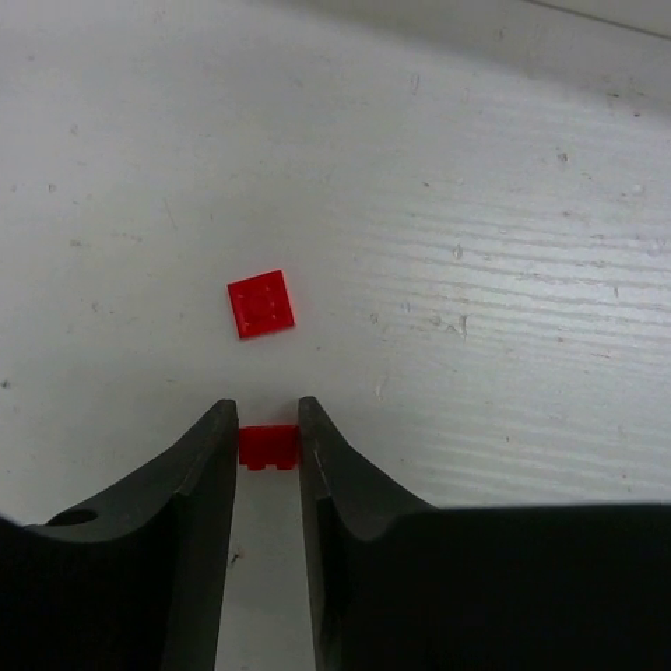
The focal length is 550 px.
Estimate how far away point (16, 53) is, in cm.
17.7
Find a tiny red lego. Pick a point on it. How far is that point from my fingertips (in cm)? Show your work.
Where the fingertips would meet: at (267, 411), depth ≈ 14.9 cm
Tiny red lego: at (260, 301), depth ≈ 15.5 cm
Ahead = object depth - fingertip depth = 15.5 - 14.9 = 0.6 cm
Right of the fingertips ≈ -0.2 cm
Down from the fingertips ≈ -3.0 cm
Total distance = sqrt(ahead^2 + right^2 + down^2) = sqrt(0.6^2 + (-0.2)^2 + (-3.0)^2) = 3.1 cm
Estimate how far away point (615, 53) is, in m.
0.145
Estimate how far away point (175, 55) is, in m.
0.167
